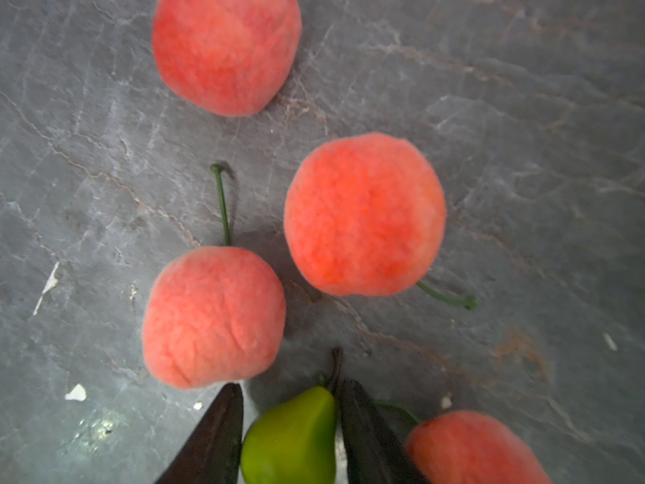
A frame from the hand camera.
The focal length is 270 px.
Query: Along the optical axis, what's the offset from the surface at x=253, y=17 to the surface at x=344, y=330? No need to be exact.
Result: 0.03 m behind.
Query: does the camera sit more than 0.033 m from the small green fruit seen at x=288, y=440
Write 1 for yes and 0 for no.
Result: 1
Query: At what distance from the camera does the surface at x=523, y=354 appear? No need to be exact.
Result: I'd estimate 0.10 m.
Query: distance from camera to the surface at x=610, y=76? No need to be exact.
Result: I'd estimate 0.10 m.
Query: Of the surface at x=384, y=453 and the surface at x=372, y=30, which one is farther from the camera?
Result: Looks like the surface at x=372, y=30.
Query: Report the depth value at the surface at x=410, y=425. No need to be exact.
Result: Close to 0.10 m.
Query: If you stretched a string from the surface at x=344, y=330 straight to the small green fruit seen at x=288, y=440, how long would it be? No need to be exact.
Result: ~0.04 m
